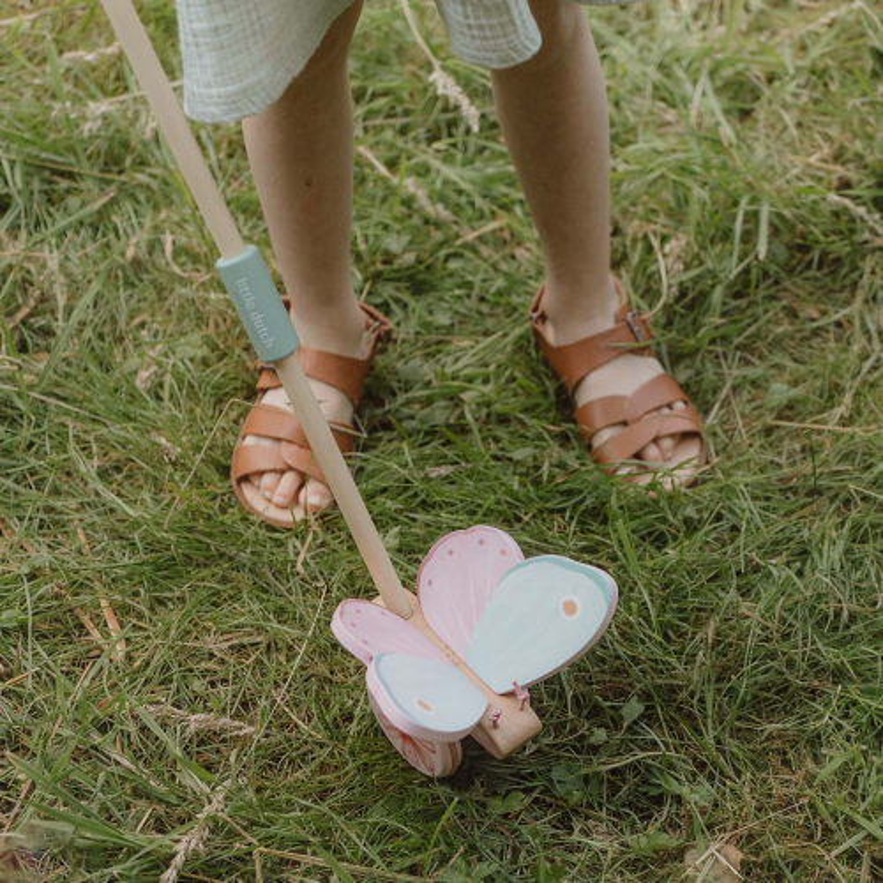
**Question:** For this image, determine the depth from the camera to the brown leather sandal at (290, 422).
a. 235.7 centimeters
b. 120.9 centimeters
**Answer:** b

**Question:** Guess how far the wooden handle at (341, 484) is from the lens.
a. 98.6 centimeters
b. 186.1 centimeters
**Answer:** a

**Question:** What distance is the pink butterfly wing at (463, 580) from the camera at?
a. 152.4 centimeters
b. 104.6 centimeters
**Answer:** b

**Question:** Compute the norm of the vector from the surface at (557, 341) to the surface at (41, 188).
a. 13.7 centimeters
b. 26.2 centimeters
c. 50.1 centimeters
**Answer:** c

